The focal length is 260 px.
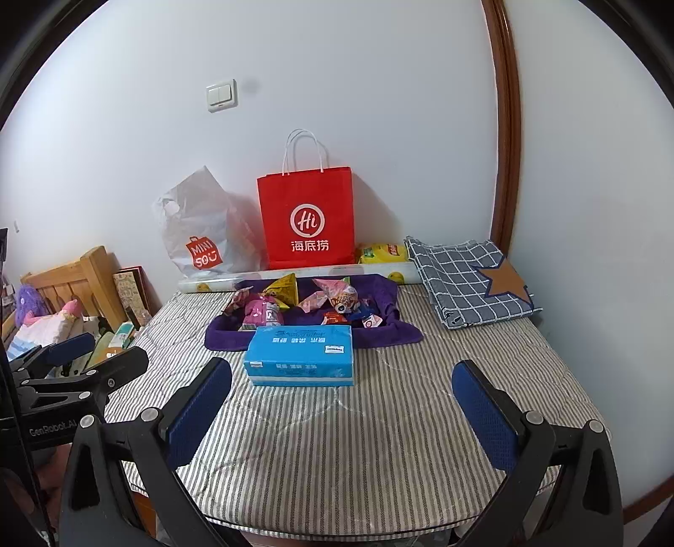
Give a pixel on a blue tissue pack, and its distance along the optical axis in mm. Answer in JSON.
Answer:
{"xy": [301, 356], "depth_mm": 345}

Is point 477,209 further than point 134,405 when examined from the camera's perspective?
Yes

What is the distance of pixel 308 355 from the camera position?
0.345 meters

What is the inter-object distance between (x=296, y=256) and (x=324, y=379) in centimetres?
37.9

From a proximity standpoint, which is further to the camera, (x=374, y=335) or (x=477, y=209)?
(x=477, y=209)

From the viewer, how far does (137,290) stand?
75.8 cm

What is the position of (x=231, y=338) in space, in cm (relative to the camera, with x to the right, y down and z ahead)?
(-19.7, 9.1, 42.4)

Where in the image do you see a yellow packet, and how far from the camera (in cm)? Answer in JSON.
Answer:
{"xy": [383, 253], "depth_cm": 68.5}

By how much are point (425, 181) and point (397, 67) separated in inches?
13.18

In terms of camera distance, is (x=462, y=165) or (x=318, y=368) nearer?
(x=318, y=368)

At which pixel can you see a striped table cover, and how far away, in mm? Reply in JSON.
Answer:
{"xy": [337, 421], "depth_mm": 309}

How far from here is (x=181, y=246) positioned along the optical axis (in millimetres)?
593

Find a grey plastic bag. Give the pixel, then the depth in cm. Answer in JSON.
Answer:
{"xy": [202, 227], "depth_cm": 55.6}

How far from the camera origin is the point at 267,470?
0.243 metres

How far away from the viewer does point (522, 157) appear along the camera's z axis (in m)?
0.531

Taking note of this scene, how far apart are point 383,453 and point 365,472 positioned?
1.32 inches

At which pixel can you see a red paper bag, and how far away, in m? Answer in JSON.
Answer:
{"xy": [310, 219], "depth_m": 0.606}

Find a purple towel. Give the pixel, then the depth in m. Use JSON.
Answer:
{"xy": [228, 335], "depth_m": 0.423}

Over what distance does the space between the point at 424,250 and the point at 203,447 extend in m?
0.613

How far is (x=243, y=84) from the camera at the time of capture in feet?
1.628

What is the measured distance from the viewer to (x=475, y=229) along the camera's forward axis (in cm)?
72.6

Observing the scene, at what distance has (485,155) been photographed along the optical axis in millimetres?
603

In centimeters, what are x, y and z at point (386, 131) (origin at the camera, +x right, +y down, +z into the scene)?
(11.2, -40.6, 58.3)
